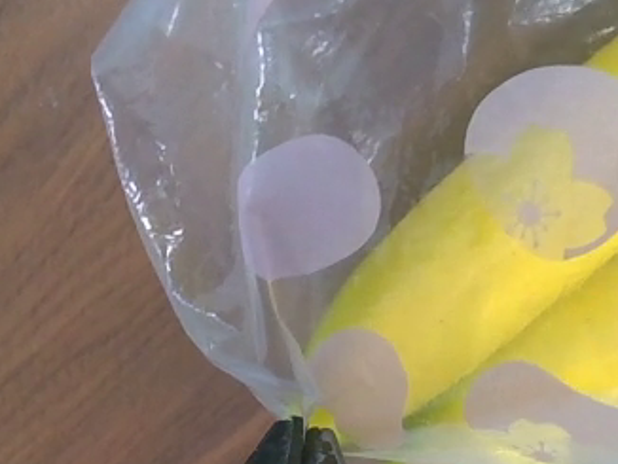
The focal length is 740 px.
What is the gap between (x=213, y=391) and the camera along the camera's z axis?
220mm

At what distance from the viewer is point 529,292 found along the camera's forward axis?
129 mm

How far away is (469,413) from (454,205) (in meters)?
0.041

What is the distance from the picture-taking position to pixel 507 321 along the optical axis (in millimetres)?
130

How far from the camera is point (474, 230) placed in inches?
5.00

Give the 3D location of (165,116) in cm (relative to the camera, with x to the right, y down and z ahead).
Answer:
(-3.1, -2.5, 16.7)

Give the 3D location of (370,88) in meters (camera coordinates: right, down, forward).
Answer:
(0.012, -0.028, 0.147)

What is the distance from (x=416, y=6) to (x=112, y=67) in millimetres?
76

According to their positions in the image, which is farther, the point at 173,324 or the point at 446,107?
the point at 173,324

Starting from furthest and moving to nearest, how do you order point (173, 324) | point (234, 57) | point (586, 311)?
point (173, 324)
point (234, 57)
point (586, 311)

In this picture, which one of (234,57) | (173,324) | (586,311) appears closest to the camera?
(586,311)

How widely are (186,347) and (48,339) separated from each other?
0.144 feet

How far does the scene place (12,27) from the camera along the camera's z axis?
18.3cm

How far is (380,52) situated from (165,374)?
121 mm

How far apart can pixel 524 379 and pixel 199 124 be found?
0.286 ft

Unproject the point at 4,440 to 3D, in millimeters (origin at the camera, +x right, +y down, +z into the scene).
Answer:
(-103, 71, 248)

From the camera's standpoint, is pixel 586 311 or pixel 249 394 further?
pixel 249 394

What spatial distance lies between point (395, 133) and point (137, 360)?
0.384ft

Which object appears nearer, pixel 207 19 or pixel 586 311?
pixel 586 311

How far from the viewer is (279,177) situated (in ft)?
0.481

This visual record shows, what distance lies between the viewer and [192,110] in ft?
0.542

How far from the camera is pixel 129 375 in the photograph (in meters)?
0.224

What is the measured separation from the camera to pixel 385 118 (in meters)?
0.145
